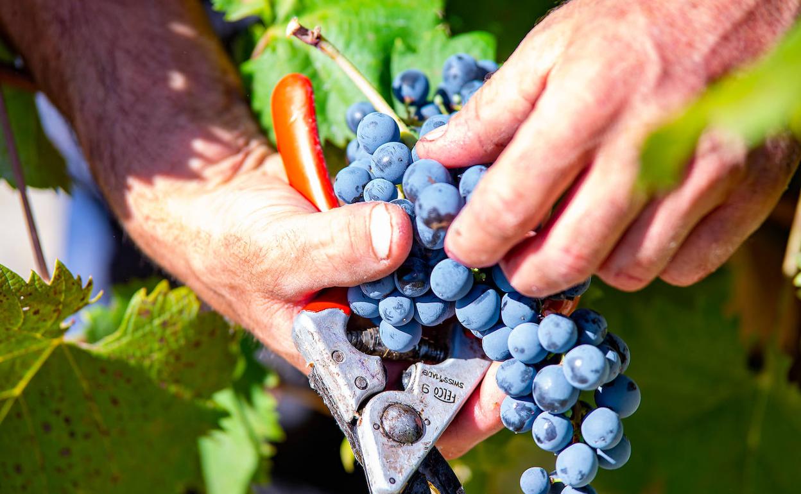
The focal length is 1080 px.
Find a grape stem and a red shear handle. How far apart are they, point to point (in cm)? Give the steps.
Grape stem: pixel (344, 67), depth ≈ 32.9 cm
Red shear handle: pixel (305, 160), depth ≈ 32.5 cm
Offset in the image plane ≈ 3.1 cm
Depth offset = 32.9 - 32.5 = 0.4 cm
Total distance = √(offset in the image plane² + depth offset²) = √(3.1² + 0.4²) = 3.1 cm
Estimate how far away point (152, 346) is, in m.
0.401
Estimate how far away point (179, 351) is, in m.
0.408
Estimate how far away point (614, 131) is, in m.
0.250
